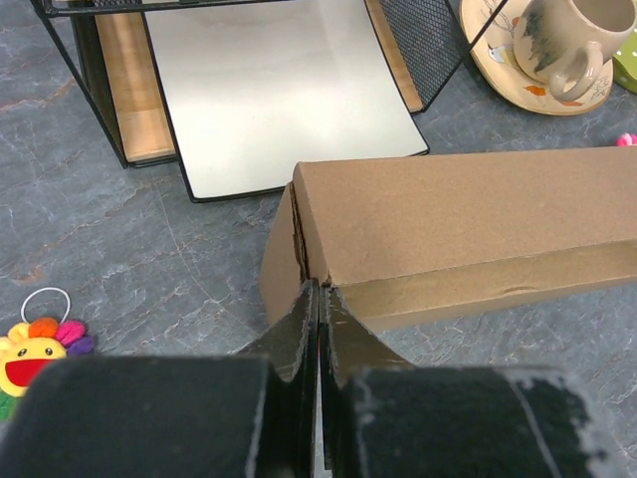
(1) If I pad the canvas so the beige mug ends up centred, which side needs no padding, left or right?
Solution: Left
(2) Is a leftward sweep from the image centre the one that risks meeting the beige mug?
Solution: No
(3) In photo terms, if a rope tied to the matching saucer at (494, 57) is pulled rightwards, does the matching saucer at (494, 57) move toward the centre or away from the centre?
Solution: Away from the centre
